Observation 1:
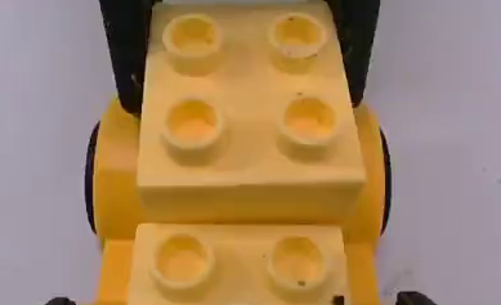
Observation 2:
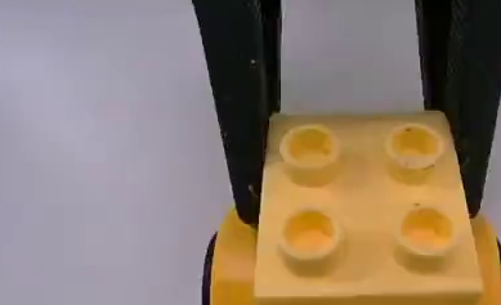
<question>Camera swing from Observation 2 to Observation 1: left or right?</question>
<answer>right</answer>
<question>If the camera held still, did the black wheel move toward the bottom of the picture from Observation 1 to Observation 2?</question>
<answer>yes</answer>
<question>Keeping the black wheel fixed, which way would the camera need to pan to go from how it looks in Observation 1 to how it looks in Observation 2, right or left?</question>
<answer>left</answer>
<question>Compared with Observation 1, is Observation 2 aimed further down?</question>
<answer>no</answer>
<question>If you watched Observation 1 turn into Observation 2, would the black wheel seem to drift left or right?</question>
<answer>right</answer>
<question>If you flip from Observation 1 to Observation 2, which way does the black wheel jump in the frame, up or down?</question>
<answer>down</answer>
